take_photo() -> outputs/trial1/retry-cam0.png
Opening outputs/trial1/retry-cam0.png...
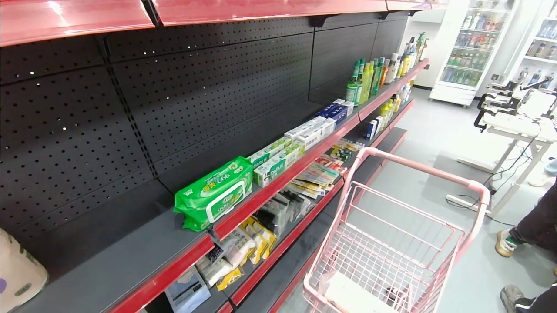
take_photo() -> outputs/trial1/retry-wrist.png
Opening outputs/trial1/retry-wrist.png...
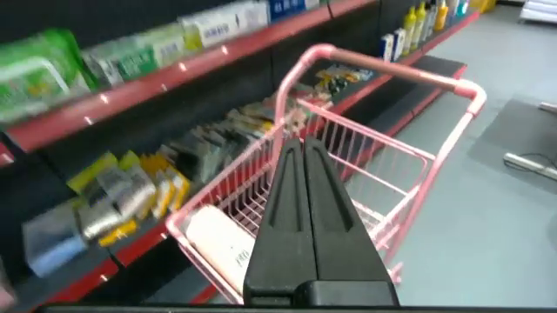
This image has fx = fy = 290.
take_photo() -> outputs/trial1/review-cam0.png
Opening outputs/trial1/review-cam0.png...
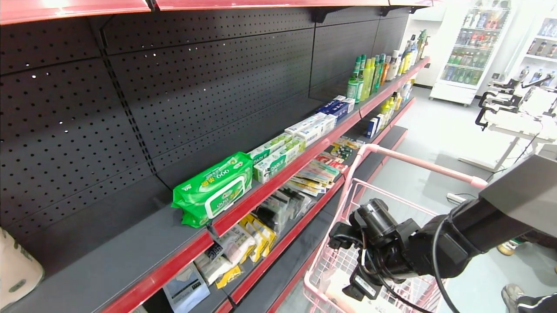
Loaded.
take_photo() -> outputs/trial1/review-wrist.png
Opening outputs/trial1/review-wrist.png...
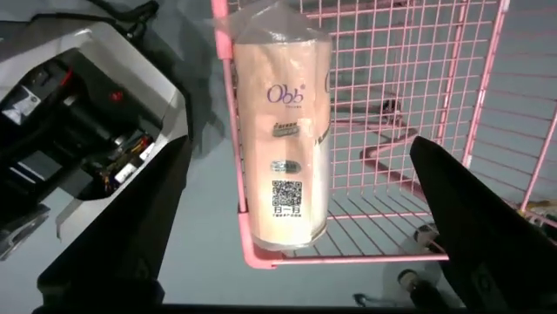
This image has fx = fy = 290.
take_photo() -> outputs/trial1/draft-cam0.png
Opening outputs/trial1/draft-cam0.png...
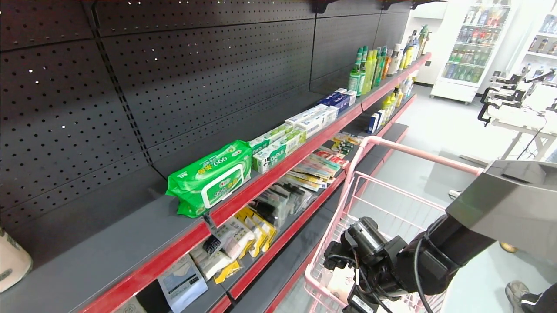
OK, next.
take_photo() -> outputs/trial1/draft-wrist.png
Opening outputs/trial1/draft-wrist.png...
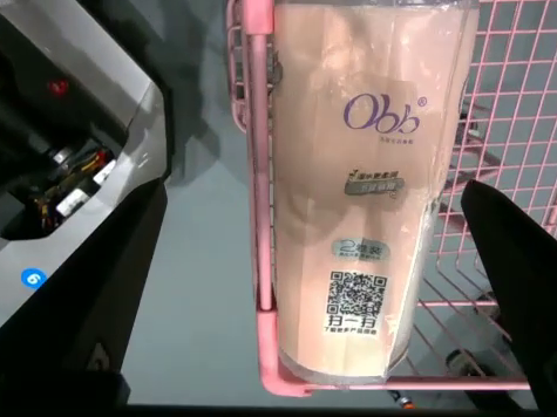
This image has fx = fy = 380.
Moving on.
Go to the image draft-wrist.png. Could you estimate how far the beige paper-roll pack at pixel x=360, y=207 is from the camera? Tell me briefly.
It's about 16.3 centimetres away.

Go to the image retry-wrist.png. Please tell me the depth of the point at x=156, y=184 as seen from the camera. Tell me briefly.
Roughly 89.4 centimetres.

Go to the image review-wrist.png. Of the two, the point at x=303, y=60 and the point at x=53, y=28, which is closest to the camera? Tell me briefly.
The point at x=303, y=60 is nearer.

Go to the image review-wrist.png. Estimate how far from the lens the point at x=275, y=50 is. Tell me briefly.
The point at x=275, y=50 sits about 20.7 centimetres away.

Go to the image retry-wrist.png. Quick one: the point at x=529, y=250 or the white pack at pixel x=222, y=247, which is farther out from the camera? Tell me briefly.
The point at x=529, y=250 sits farther back.

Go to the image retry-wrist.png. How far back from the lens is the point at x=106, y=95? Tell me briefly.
I'd say 58.2 centimetres.

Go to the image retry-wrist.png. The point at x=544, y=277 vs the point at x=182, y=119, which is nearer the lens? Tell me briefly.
It looks like the point at x=182, y=119 is nearer.

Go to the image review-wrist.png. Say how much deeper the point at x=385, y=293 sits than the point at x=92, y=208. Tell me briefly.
65.9 centimetres, approximately.

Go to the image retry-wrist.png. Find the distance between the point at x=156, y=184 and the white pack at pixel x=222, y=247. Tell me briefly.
Just about 48.6 centimetres.

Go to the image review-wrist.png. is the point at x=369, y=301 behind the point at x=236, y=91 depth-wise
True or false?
True.

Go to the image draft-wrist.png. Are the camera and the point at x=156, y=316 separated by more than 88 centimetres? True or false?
True.

